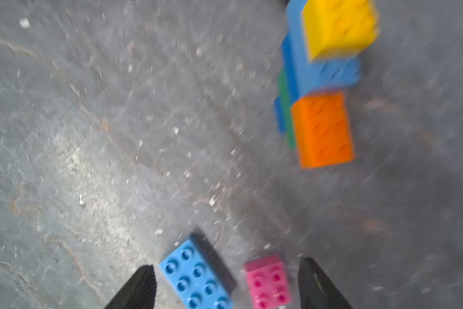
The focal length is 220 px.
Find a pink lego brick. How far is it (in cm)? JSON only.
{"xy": [270, 294], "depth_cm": 18.7}
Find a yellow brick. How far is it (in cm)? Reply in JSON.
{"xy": [339, 10], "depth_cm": 12.5}
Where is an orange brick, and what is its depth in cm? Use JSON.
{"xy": [319, 113], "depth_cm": 15.9}
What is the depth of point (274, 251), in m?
0.210
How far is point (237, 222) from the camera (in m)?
0.210
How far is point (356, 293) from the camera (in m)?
0.211
